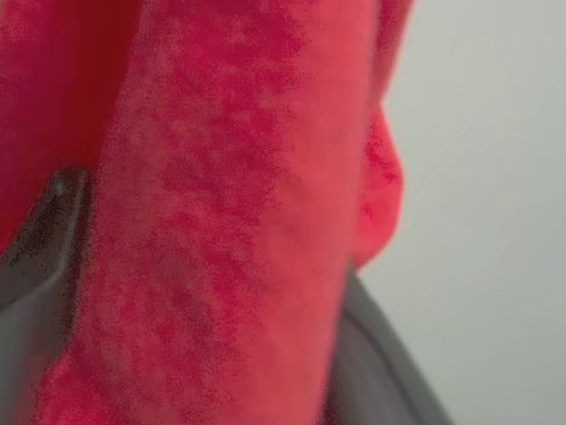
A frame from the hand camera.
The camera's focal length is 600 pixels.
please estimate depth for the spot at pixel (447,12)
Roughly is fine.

0.51 metres

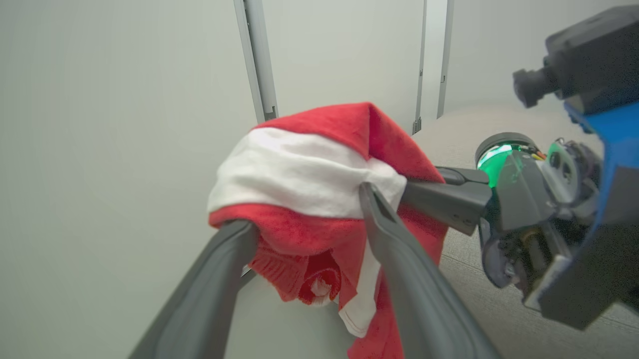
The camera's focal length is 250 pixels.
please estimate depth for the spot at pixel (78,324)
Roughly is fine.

0.42 metres

